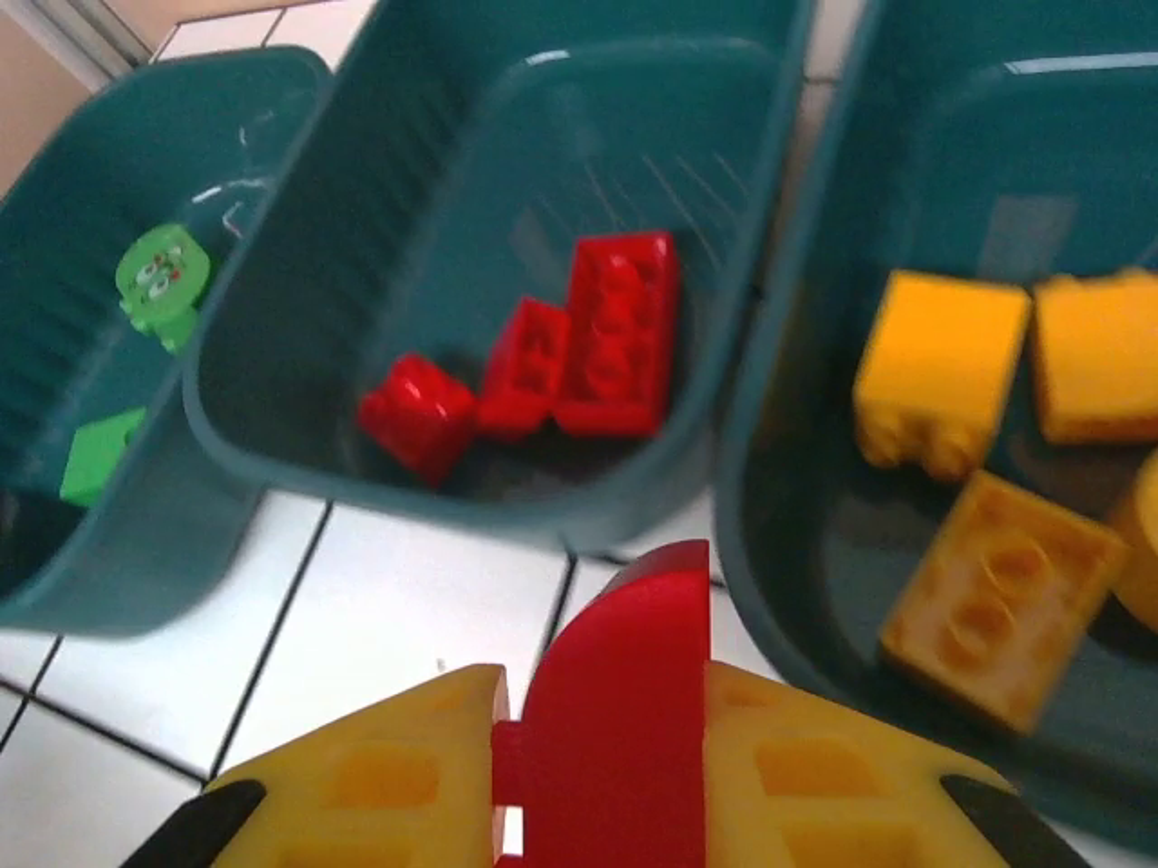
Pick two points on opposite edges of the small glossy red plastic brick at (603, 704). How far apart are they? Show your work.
Actual size ~ 1.8 cm
Endpoints: (525, 704), (704, 704)
Size in pixels = 704 - 525 = 179 px
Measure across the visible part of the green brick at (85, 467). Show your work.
Actual size ~ 4.0 cm
Endpoints: (66, 502), (116, 414)
Size in pixels = sqrt((116 - 66)**2 + (502 - 414)**2) = 101 px
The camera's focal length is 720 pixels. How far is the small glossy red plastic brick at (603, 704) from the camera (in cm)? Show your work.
Depth = focal length * actual size / size in pixels = 720 * 1.8 / 179 = 7.2 cm
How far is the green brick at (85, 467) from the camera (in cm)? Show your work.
Depth = focal length * actual size / size in pixels = 720 * 4.0 / 101 = 28.5 cm
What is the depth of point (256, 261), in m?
0.232
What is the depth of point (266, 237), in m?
0.235
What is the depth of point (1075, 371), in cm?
17.6
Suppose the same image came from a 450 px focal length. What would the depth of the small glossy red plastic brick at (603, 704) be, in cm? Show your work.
Depth = focal length * actual size / size in pixels = 450 * 1.8 / 179 = 4.5 cm
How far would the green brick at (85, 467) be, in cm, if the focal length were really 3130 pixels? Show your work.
Depth = focal length * actual size / size in pixels = 3130 * 4.0 / 101 = 124.0 cm
